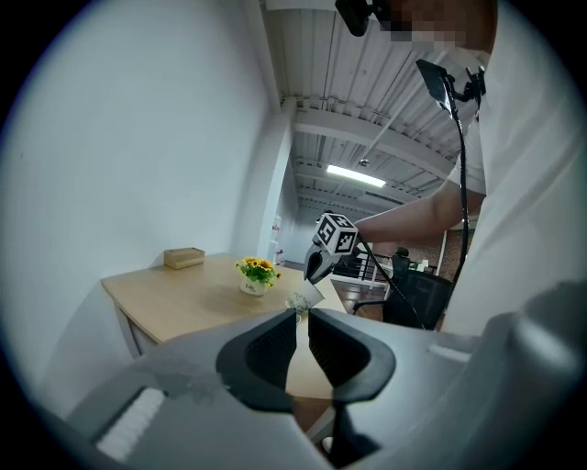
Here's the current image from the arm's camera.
deeper object, the spot at 391,173 vs the spot at 244,248 = The spot at 391,173.
camera distance difference the spot at 310,140 vs the spot at 241,176 = 1.2 m.
3D distance between the spot at 306,209 and the spot at 366,329 = 4.6 m.
depth reading for the spot at 338,277 = 3.8 m.
Euclidean the spot at 241,176–the spot at 310,140 = 1.9 m.
distant one of the spot at 306,209, the spot at 366,329 = The spot at 306,209.
straight-line distance the spot at 244,248 to the spot at 338,277 = 3.1 m.
